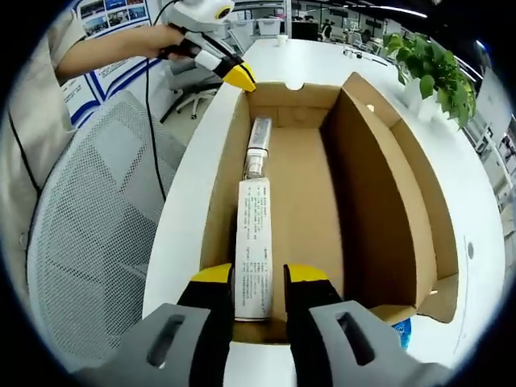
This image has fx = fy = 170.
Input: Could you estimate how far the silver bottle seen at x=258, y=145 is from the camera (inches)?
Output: around 8.8in
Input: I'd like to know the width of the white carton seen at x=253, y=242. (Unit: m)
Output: around 0.026m
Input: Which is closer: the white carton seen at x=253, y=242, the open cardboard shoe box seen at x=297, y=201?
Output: the white carton
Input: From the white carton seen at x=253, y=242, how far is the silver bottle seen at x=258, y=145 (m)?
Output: around 0.141m
